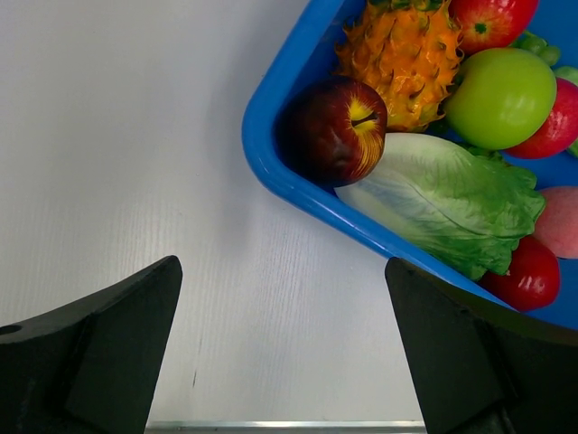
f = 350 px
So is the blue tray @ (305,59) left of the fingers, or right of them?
My answer: right.
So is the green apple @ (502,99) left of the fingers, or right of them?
My answer: right.
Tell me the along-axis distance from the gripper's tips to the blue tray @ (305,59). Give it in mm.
Estimated 138 millimetres.
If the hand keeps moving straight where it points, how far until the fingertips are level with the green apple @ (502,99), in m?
It's 0.163 metres.
